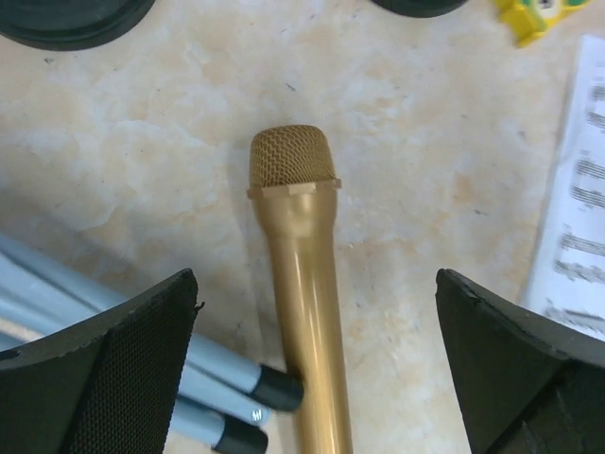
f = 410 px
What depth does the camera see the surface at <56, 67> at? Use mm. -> Approximately 220 mm.
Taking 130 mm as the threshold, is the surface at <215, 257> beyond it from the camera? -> Yes.
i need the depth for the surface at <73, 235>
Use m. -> I'd estimate 0.224 m.
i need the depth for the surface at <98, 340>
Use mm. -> Close to 85 mm.
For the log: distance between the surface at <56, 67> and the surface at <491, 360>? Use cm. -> It's about 24.5 cm.
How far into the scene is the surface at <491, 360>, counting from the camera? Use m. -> 0.100 m from the camera.
